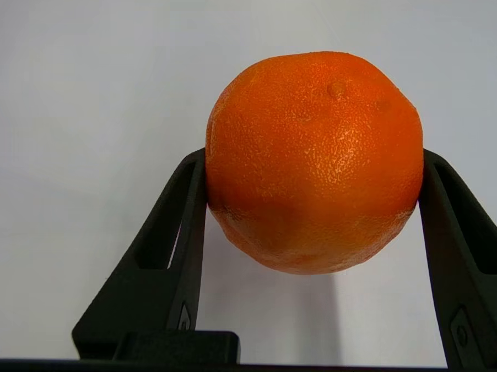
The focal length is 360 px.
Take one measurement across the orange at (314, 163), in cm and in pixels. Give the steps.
Real size ≈ 6.7 cm
Edge pixels: (205, 163), (422, 163)
Size in the image = 422 - 205 = 217 px
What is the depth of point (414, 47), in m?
0.32
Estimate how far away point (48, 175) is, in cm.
20.5
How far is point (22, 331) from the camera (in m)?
0.16
